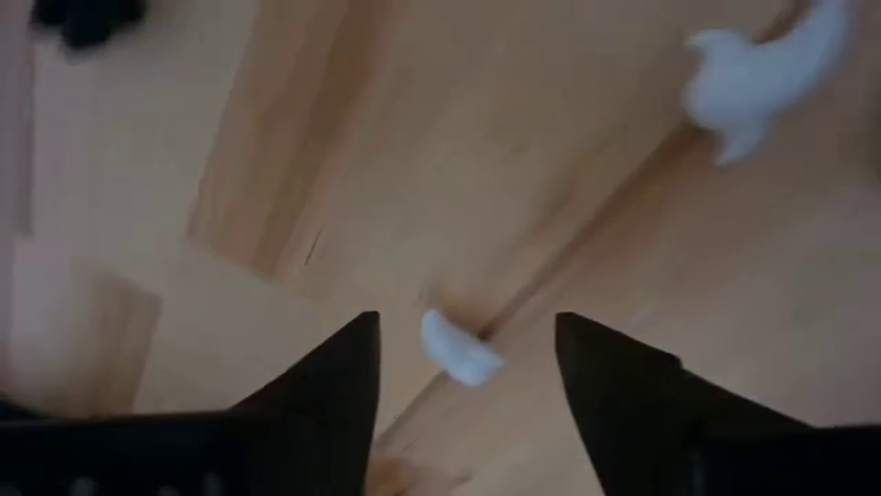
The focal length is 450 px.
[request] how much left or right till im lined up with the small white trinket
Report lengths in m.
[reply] left: 0.004 meters
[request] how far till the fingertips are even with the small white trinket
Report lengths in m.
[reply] about 0.029 meters
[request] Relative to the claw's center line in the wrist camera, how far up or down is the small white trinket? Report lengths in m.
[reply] down: 0.024 meters
